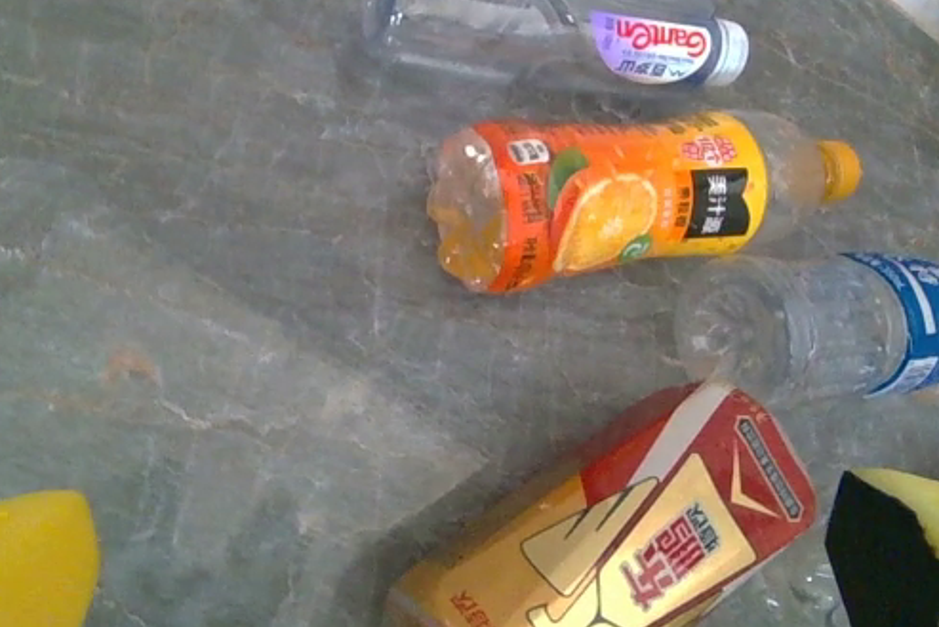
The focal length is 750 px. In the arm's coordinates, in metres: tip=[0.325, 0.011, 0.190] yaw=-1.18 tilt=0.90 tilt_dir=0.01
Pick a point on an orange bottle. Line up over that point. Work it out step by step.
Orange bottle: pixel (612, 197)
Spot straight below the gripper: (242, 514)
Gap right in the picture: about 0.112 m
Gap up in the picture: about 0.106 m
Picture right, in the arm's axes = (cos(yaw), sin(yaw)) = (cos(-1.18), sin(-1.18)) = (0.381, -0.925)
Picture up, in the arm's axes = (-sin(yaw), cos(yaw)) = (0.925, 0.381)
Move = gap right * picture right + gap up * picture up = 0.112 * (0.381, -0.925) + 0.106 * (0.925, 0.381) = (0.141, -0.063) m
Goal = tip + move = (0.325, 0.011) + (0.141, -0.063) = (0.466, -0.052) m
Distance to move = sqrt(0.141^2 + (-0.063)^2) = 0.154 m
Already lined up (within 0.02 m)? 0.154 >= 0.02, so no
